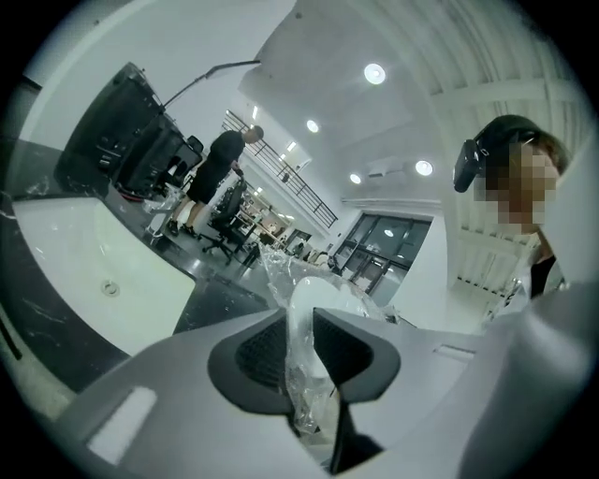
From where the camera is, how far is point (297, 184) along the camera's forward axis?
633.1 cm

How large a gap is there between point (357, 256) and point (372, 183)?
332.3cm

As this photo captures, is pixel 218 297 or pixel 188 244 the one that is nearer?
pixel 218 297

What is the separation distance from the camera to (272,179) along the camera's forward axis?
18.602 feet

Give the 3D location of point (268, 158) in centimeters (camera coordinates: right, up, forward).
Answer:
(-137.6, 361.3, 572.3)

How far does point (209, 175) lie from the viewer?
1381 mm

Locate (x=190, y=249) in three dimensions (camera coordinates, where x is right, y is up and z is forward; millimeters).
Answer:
(-1328, -123, 1480)

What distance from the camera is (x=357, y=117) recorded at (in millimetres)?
3712

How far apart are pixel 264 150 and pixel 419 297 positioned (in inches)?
303.26

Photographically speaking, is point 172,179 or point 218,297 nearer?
point 218,297

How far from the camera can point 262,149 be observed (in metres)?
5.488

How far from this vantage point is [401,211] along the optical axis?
464.5 cm

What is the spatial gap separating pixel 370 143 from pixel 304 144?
10.588 feet

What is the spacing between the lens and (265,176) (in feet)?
18.259

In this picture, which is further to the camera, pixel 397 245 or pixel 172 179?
pixel 397 245

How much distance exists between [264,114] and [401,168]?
6721mm

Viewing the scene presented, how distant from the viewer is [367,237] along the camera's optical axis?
5826 mm

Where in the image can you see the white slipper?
(314, 295)
